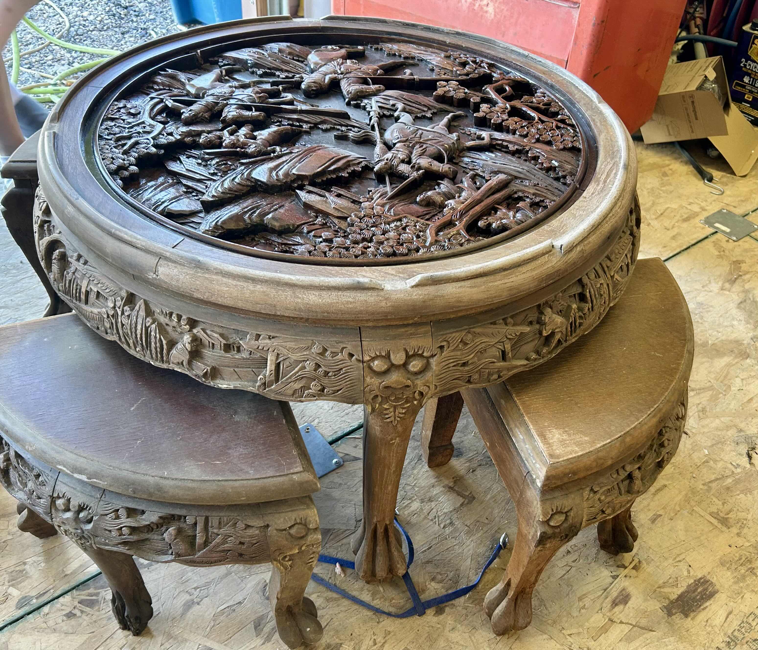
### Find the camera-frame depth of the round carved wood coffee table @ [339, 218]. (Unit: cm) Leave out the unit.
134.7

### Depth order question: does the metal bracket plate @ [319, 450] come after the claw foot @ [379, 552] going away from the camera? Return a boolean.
true

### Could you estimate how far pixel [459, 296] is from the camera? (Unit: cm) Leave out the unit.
121.0

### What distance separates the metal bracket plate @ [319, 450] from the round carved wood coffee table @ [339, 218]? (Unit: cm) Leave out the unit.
54.3

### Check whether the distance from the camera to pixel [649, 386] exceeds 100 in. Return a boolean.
false

